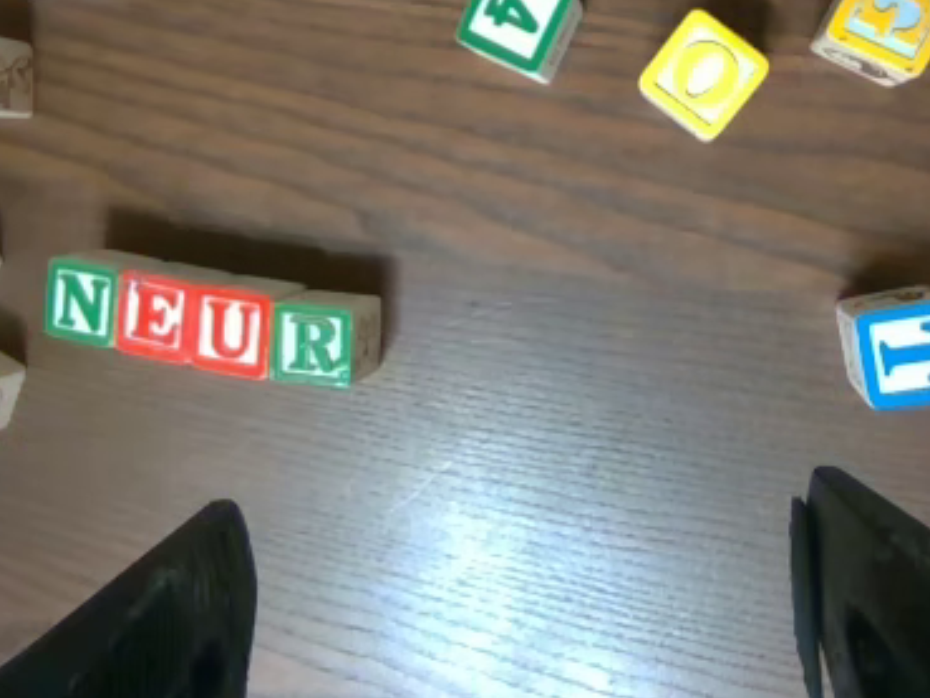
From the camera's view, is it false that the blue-lettered cube at x=901, y=326 is to the right of the gripper? -> no
To move the yellow cube at x=704, y=74 onto the spot of the blue-lettered cube at x=901, y=326 by the shortest path, which way does it go in the image, left or right? -> right
